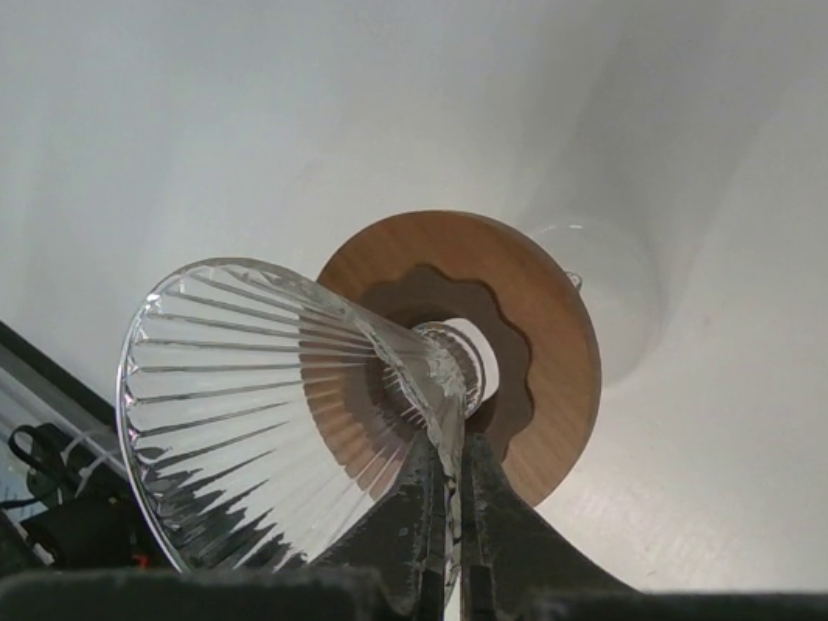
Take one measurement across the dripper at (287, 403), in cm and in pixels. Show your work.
Real size ≈ 12.6 cm
Opposite edges: (122, 443), (592, 331)
Apparent size = √((592 - 122)² + (443 - 331)²) = 483 px
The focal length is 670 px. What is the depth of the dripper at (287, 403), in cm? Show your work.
Depth = focal length · real size / apparent size = 670 · 12.6 / 483 = 17.5 cm
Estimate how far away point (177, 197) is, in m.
0.424
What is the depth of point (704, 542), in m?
0.329
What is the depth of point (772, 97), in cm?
27.5
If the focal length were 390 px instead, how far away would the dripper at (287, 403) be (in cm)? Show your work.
Depth = focal length · real size / apparent size = 390 · 12.6 / 483 = 10.2 cm
